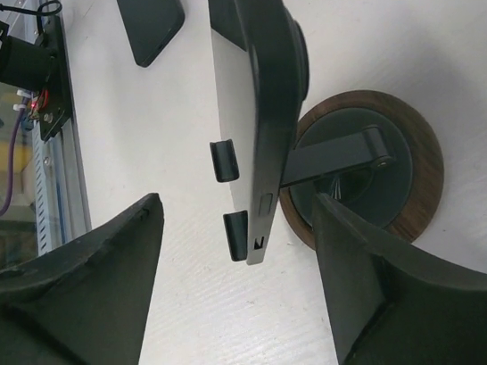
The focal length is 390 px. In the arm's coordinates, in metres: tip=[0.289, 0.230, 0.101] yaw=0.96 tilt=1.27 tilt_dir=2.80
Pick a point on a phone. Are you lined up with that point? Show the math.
Phone: pixel (152, 12)
Spot straight below the gripper: (342, 219)
Error right in the picture ≈ -0.176 m
Error up in the picture ≈ 0.213 m
Picture right, in the arm's axes = (cos(yaw), sin(yaw)) = (cos(0.96), sin(0.96)) = (0.574, 0.819)
Picture up, in the arm's axes = (-sin(yaw), cos(yaw)) = (-0.819, 0.574)
Move = error right × picture right + error up × picture up = -0.176 × (0.574, 0.819) + 0.213 × (-0.819, 0.574) = (-0.275, -0.022) m
Target = tip + move = (0.289, 0.230) + (-0.275, -0.022) = (0.014, 0.208) m
Length of the move = √((-0.275)² + (-0.022)²) = 0.276 m
Lined up (within 0.02 m)? 0.276 ≥ 0.02, so no
